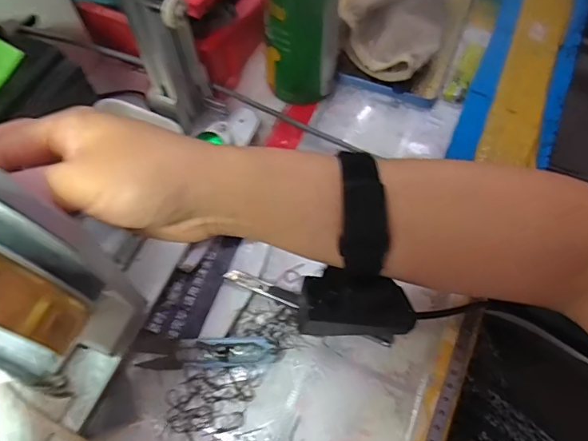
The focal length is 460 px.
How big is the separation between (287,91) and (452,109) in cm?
15.7

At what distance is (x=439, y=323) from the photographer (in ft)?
1.14

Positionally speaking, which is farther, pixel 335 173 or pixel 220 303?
pixel 220 303

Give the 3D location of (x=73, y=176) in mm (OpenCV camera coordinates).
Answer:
(-101, -20, 212)

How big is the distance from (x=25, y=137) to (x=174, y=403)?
0.20 meters

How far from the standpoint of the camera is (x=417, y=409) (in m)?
0.32

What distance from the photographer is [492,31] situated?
1.527 feet

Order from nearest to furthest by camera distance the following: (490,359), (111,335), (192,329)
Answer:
1. (111,335)
2. (192,329)
3. (490,359)

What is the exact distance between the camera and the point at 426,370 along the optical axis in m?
0.33

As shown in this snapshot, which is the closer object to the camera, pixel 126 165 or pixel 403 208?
pixel 126 165

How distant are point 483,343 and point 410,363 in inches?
7.25

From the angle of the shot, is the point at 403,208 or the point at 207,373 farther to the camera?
the point at 207,373

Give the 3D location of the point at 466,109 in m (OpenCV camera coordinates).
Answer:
(0.158, -0.101, 0.418)

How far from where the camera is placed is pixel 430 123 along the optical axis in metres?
0.43

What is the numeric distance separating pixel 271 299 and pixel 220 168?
6.01 inches

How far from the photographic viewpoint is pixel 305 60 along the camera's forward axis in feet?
1.30

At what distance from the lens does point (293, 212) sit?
245mm

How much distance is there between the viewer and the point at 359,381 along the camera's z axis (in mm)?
327

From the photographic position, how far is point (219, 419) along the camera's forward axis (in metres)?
0.32

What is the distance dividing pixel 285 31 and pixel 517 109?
8.21 inches

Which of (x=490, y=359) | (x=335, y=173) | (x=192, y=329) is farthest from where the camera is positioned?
(x=490, y=359)

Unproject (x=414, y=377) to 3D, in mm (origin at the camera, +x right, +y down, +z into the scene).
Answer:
(86, 113, 330)

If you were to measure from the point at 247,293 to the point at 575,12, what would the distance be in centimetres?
42.0
